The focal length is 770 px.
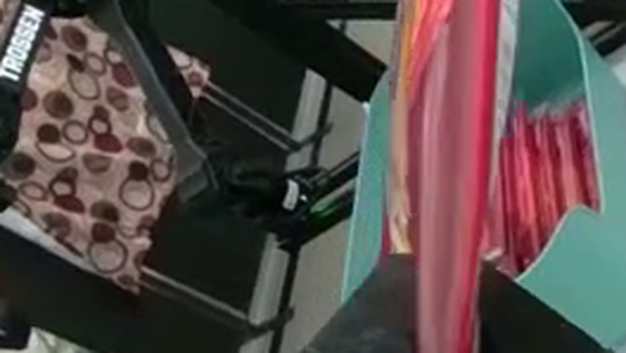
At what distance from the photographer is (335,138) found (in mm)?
2986

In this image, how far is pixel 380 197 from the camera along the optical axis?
588 mm

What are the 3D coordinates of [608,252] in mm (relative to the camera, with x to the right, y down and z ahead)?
(169, 43, 431)

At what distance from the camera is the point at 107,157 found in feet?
8.329

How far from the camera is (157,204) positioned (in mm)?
2596

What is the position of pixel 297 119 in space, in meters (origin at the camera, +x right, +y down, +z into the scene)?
(-0.061, -0.243, 3.254)

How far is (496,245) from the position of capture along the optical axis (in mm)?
485

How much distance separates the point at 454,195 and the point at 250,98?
3043mm

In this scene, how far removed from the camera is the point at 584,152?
1.726 feet

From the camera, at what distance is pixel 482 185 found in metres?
0.079

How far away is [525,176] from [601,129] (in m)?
0.060

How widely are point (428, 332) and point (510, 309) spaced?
0.011m

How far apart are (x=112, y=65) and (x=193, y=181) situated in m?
1.986

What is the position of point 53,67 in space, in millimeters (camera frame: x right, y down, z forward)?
(-848, -359, 2539)

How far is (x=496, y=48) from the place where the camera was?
0.080m

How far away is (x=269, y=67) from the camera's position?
324.3cm
